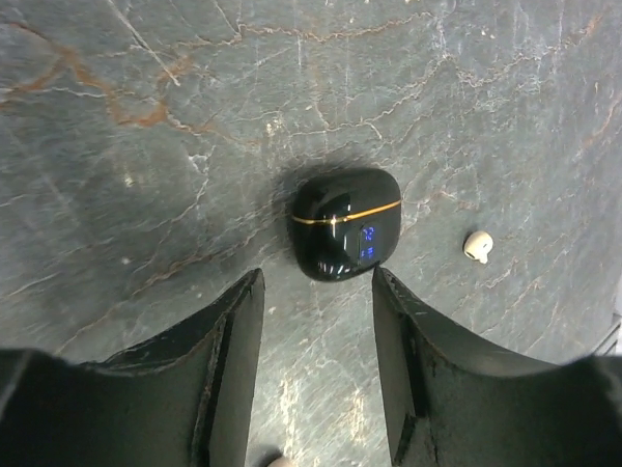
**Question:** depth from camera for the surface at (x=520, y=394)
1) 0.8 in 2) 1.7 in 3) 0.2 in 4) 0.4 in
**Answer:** 2

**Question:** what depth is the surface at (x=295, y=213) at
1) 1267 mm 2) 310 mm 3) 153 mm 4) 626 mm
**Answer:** 3

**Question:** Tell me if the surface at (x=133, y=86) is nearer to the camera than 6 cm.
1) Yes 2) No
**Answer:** 2

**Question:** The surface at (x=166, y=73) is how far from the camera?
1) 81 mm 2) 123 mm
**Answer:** 2

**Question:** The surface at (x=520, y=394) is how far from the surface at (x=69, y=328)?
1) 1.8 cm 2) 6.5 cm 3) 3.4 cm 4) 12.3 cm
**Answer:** 4

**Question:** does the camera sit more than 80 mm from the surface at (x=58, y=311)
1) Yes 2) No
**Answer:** 1

